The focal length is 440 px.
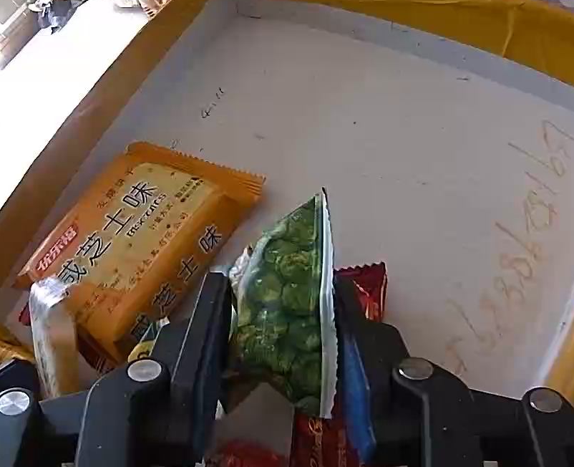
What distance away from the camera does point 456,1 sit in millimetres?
154

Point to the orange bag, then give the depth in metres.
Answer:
(148,240), 0.167 metres

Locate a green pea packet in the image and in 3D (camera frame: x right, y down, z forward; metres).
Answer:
(288, 247), at (0.000, 0.004, 0.116)

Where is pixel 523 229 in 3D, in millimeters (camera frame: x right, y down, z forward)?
(85, 1, 144)

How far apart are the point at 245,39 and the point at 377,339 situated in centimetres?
19.1

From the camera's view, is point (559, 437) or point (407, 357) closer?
point (559, 437)

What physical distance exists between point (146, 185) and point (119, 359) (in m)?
0.077

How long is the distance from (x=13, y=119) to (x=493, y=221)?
2410 mm

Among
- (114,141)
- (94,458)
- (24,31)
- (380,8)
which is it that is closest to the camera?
(94,458)

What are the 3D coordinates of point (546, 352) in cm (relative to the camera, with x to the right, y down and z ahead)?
(8.5, 4.2, 12.4)

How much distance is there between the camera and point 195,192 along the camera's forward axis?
17.6cm

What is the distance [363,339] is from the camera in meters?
0.092

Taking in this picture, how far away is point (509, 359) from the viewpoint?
5.08 inches

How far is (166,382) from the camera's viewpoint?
0.079 metres

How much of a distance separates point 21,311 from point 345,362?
0.178 meters

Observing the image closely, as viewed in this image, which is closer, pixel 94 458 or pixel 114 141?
pixel 94 458

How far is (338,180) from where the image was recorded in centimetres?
17.7

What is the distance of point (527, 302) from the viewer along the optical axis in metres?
0.134

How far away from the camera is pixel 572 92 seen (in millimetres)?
145
